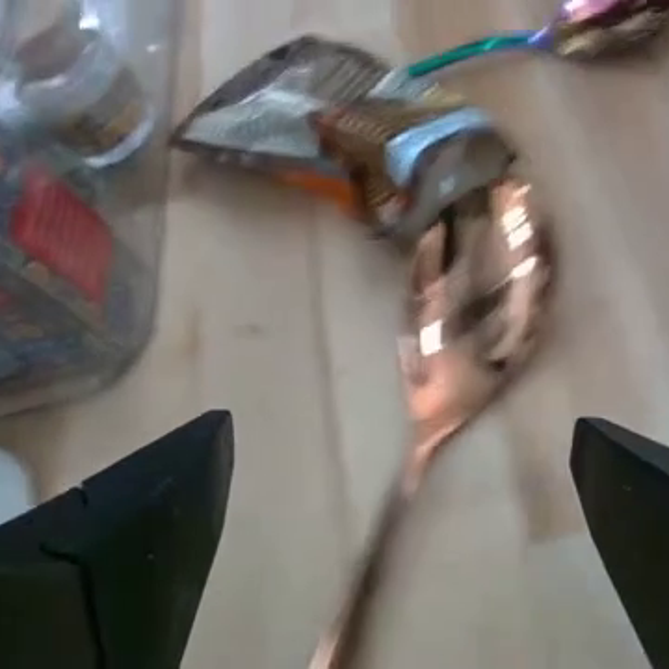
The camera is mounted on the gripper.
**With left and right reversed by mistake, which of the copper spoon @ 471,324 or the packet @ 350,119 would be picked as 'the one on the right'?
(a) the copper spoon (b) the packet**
(b)

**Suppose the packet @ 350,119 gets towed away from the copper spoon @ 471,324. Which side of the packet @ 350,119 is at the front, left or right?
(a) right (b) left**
(b)

